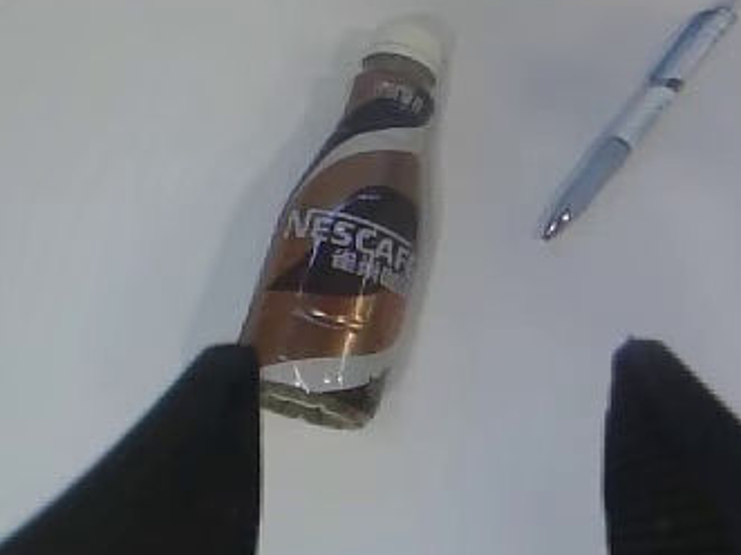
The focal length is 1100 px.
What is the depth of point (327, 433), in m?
0.440
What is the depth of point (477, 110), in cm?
48.7
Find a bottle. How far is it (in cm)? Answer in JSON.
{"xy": [339, 269], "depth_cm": 40.3}
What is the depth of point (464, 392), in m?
0.448
